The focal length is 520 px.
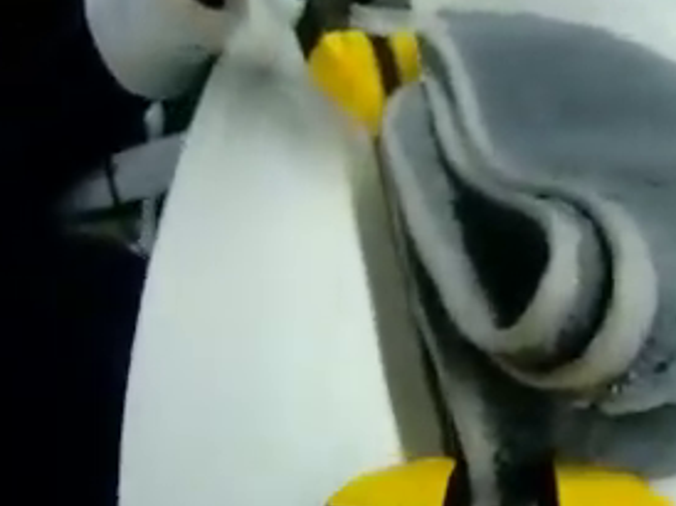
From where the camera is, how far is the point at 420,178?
15.9cm

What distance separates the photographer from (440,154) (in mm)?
164

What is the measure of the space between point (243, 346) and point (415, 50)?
0.151 m

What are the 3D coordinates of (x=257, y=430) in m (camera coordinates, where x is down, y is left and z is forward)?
(0.052, 0.026, 0.149)

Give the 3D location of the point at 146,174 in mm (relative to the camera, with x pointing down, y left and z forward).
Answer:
(-66, 175, 447)

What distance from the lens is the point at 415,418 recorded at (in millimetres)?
148

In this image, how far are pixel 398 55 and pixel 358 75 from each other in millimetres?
27

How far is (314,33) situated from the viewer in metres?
0.213

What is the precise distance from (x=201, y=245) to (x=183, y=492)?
10.2 centimetres

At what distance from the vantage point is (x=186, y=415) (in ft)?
0.505

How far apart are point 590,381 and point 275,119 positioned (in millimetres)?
228

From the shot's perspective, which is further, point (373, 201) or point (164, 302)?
point (373, 201)

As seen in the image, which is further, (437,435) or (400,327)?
(400,327)

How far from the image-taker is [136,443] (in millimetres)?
147

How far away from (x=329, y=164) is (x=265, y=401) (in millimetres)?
126

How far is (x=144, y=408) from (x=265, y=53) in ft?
0.903

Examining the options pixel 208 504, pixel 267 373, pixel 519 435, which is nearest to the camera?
pixel 519 435

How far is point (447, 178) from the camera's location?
15.4 centimetres

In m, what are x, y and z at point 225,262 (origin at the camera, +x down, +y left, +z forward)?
(0.004, 0.044, 0.202)

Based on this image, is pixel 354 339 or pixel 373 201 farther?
pixel 373 201

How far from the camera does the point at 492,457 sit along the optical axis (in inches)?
4.11

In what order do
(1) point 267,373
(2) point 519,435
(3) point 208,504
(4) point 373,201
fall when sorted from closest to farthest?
(2) point 519,435 < (3) point 208,504 < (1) point 267,373 < (4) point 373,201

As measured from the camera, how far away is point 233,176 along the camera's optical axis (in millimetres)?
244
